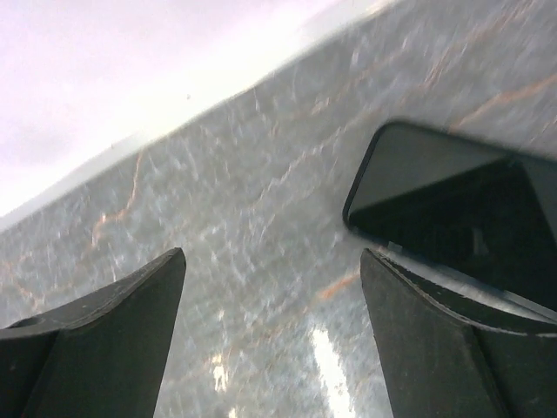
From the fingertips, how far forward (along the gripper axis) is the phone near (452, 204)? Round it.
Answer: 0.04 meters.
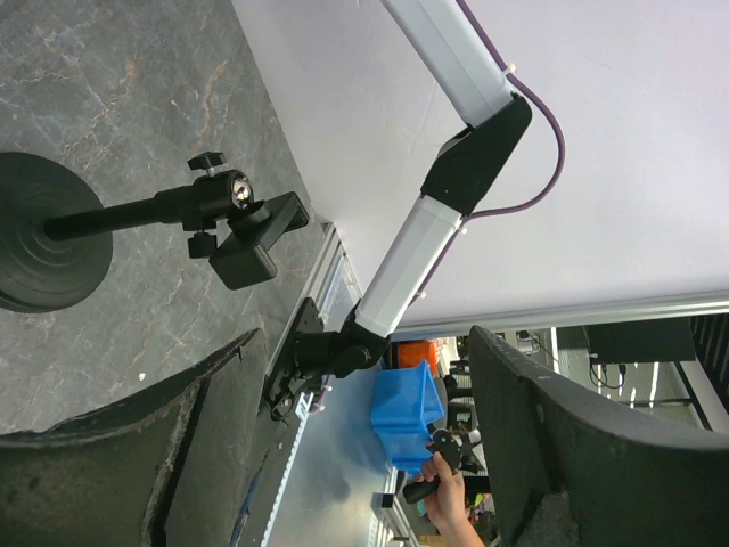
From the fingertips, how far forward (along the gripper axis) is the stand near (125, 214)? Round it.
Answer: 0.13 meters.
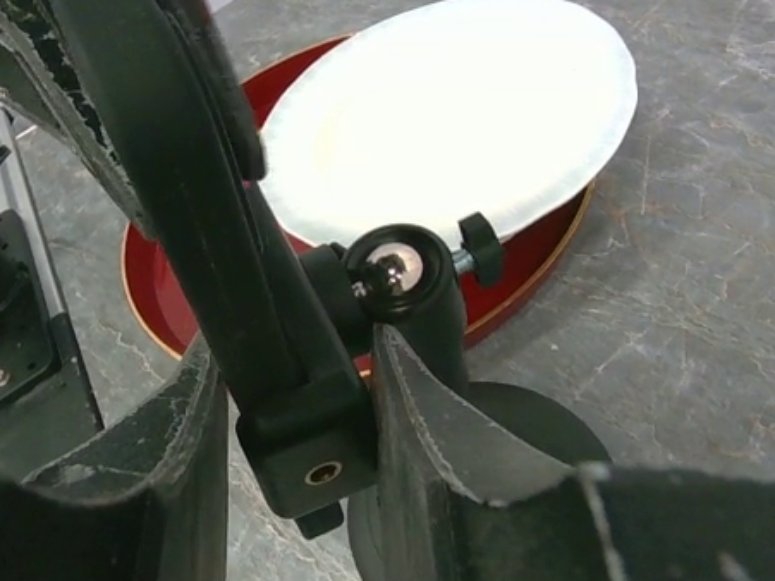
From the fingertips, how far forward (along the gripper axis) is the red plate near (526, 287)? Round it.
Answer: 0.11 meters.
